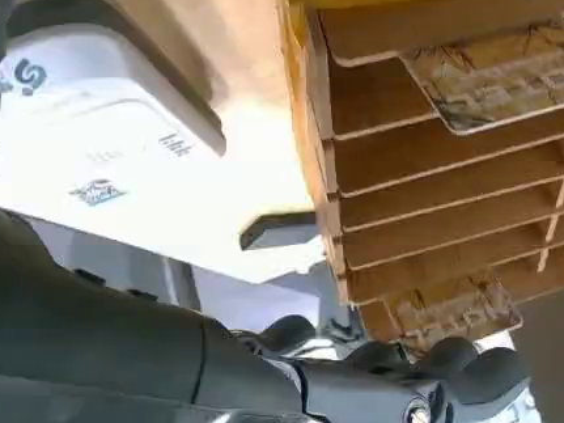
[request] What's the camera depth reading for the point at (319,62)? Round it. Reply in plain English.
[reply] I'd estimate 6 inches.
[request] Okay, the point at (462,322) versus the point at (492,156): which one's closer to the camera? Reply in plain English.
[reply] the point at (492,156)
[request] Tell me the distance from the viewpoint to the point at (496,24). Round it. Reply in plain English.
[reply] It's 6 inches away.
[request] Quick check: how far is the point at (319,62) from the point at (9,194)? Round it. Reply in plain English.
[reply] About 7 inches apart.
